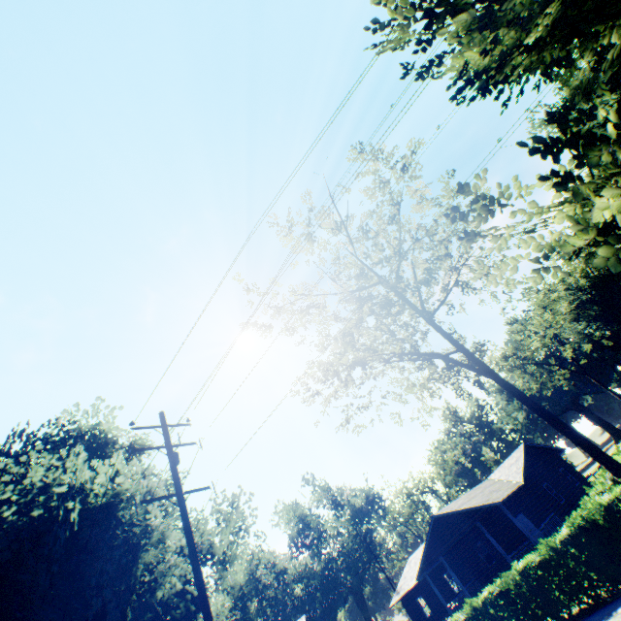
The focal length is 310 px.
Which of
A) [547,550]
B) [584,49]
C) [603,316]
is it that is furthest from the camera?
[603,316]

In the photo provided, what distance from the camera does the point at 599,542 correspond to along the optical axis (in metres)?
12.2

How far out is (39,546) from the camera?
47.3 ft

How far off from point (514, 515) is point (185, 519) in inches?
1131

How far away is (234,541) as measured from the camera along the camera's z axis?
2294 centimetres

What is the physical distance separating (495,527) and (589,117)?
35.1 meters

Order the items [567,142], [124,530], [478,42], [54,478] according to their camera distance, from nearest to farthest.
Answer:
[567,142], [478,42], [124,530], [54,478]

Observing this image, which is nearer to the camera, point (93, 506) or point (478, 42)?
point (478, 42)

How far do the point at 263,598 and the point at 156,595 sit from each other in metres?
72.1

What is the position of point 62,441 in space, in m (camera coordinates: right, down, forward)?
(-20.19, 10.71, 25.28)

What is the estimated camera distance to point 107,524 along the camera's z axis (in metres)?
15.5

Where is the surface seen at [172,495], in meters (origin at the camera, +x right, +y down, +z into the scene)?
(-4.09, 5.47, 9.19)

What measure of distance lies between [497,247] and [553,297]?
49.8 metres

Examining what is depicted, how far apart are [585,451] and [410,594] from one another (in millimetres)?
28832

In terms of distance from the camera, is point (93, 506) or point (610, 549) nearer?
point (610, 549)

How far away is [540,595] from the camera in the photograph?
1320 centimetres

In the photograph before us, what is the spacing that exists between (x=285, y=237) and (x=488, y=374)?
45.5 feet

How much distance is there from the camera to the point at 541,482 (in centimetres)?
2636

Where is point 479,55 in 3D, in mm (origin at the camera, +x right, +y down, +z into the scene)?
(744, -1120, 1365)

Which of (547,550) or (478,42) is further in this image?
(547,550)

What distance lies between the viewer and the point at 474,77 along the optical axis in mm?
1461

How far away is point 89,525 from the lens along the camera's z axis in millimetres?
14953

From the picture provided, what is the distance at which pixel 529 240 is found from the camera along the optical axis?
241 cm
